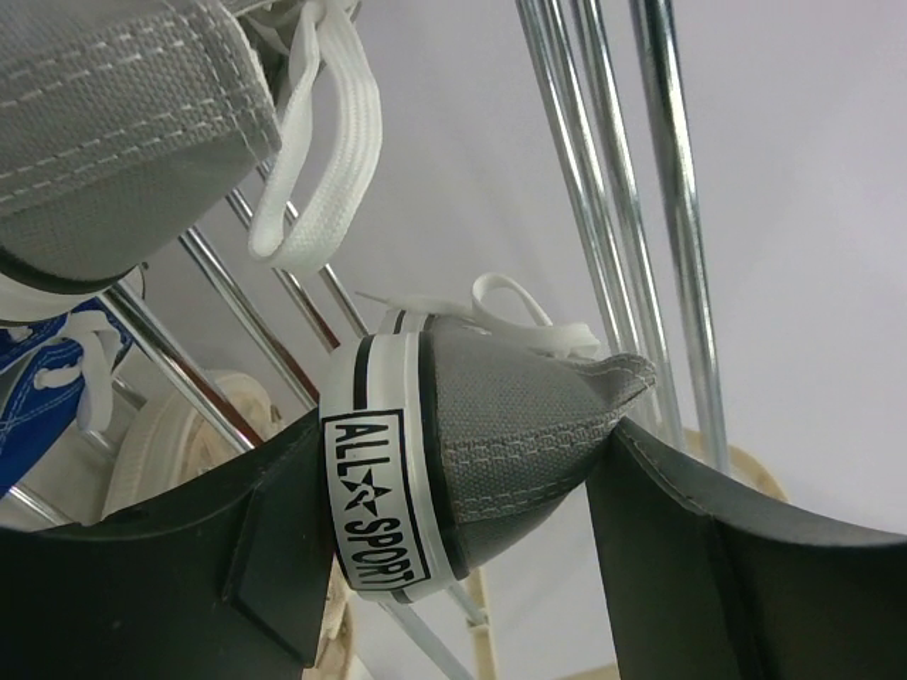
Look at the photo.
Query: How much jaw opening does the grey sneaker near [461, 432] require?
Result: 58 millimetres.
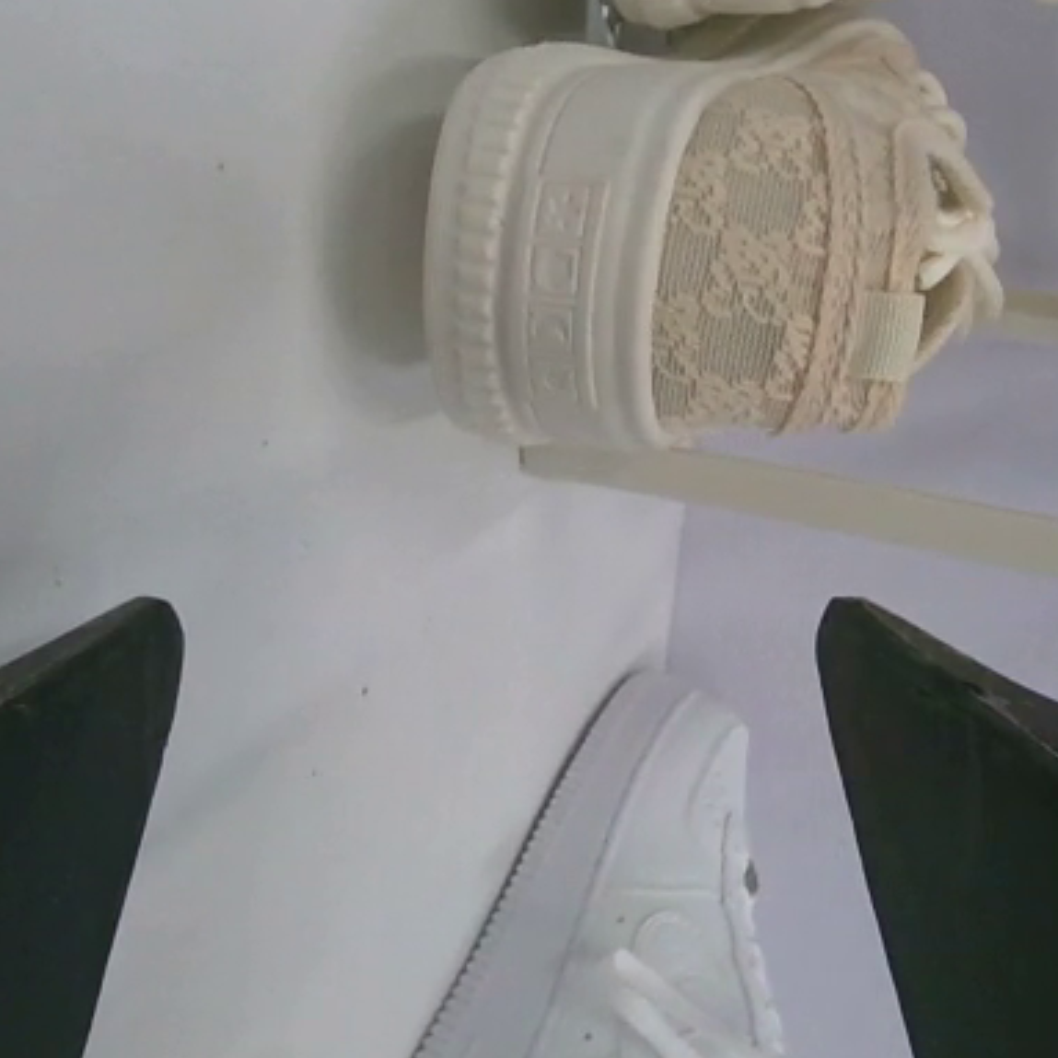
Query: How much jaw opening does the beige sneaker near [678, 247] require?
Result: 67 millimetres.
